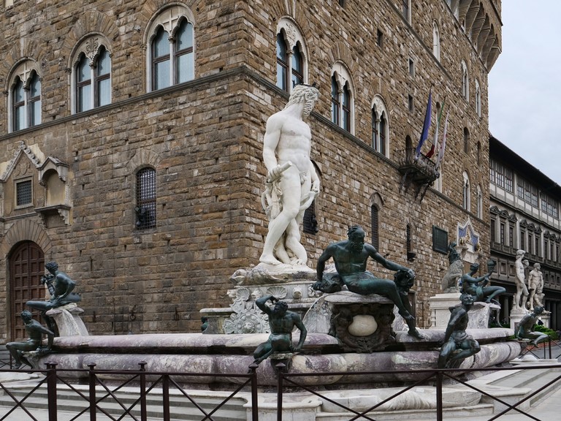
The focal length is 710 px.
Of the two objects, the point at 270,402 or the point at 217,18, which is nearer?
the point at 270,402

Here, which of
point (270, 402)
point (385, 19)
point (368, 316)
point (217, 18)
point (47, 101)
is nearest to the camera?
point (270, 402)

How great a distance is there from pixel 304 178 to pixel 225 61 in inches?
257

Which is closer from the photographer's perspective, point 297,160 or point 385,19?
point 297,160

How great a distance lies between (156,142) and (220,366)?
10.3 m

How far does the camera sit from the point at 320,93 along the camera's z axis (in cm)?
1973

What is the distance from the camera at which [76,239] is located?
18.7 metres

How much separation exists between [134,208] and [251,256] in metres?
3.77

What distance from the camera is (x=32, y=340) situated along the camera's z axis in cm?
1012

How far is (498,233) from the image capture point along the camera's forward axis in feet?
150

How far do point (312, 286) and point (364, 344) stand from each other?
4.11 feet

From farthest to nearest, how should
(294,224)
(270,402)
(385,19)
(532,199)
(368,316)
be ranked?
(532,199) → (385,19) → (294,224) → (368,316) → (270,402)

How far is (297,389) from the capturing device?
296 inches

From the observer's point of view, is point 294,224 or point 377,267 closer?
point 294,224

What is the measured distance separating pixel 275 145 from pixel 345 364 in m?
4.01

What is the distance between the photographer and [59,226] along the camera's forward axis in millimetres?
19125

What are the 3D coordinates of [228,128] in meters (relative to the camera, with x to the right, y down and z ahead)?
(-1.19, -1.88, 16.30)

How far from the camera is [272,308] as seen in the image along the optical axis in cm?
792

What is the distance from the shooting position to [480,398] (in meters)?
7.82

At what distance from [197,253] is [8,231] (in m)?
7.10

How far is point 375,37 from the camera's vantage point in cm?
2412

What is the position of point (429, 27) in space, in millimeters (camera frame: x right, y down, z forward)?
(6431, -7878, 30734)

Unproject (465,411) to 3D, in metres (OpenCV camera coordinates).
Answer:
(1.93, 2.09, 7.43)
